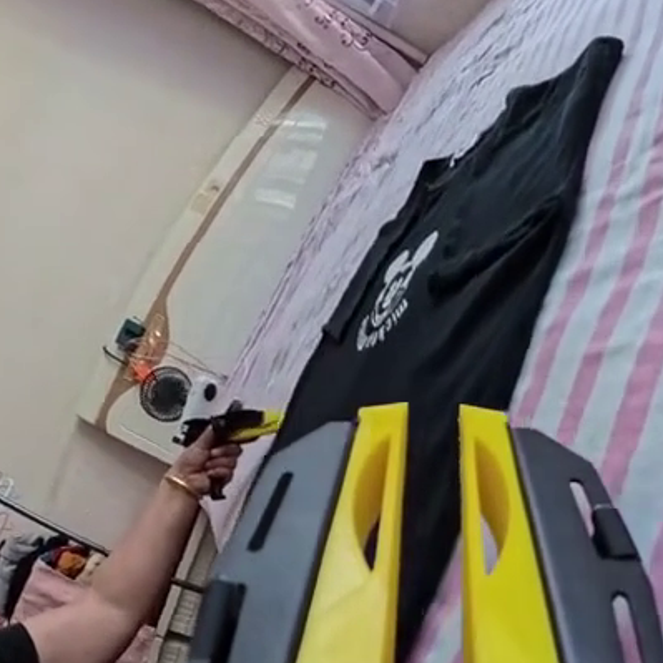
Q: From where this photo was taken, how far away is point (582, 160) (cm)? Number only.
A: 31.6
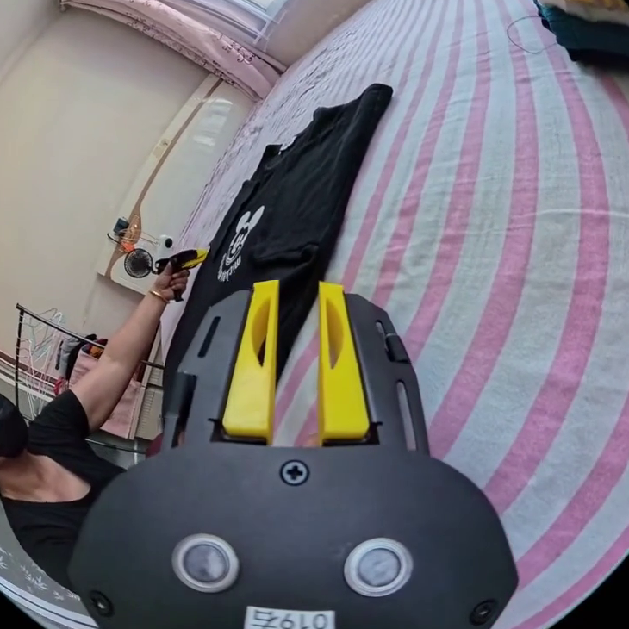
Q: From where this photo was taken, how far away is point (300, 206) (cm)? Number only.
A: 29.0
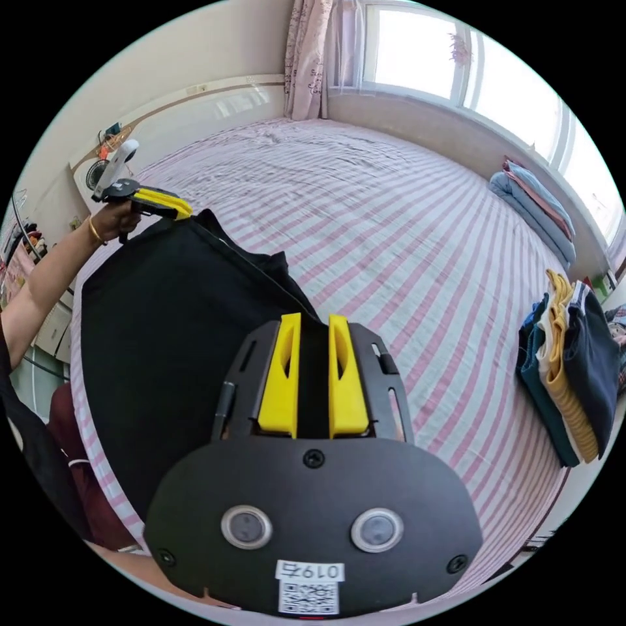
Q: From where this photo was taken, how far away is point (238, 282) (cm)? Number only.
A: 25.4
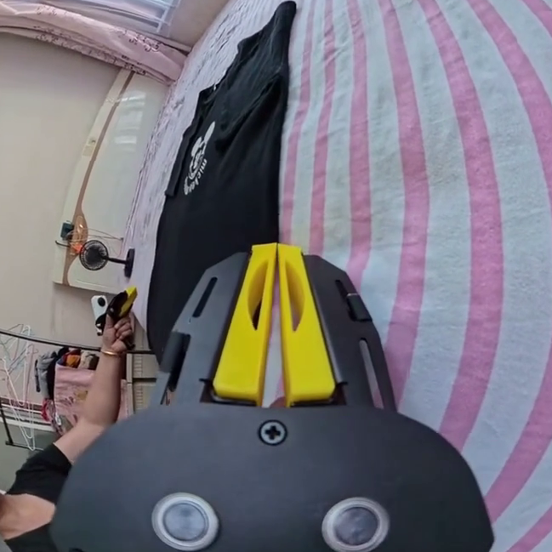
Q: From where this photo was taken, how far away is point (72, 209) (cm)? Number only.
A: 149.0
